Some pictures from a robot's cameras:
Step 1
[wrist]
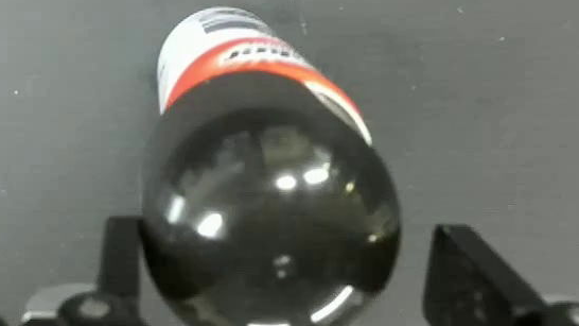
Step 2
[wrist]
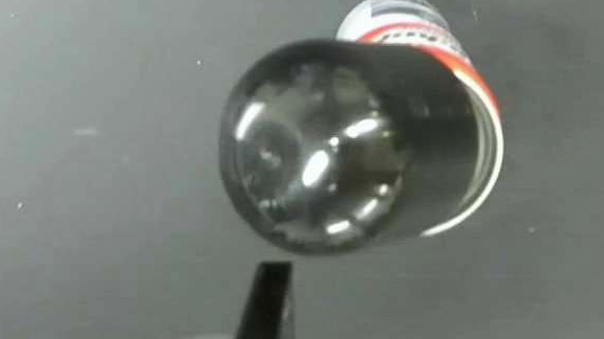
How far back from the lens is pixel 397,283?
about 381 millimeters
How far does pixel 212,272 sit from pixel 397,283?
about 93 millimeters
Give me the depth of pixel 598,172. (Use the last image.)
about 354 millimeters
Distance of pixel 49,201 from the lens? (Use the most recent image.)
about 380 millimeters
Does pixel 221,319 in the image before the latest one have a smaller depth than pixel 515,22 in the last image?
yep
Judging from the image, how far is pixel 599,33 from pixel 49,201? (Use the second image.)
about 267 millimeters
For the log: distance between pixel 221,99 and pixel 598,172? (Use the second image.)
about 179 millimeters
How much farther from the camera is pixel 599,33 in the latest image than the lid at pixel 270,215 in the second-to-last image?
175 millimeters
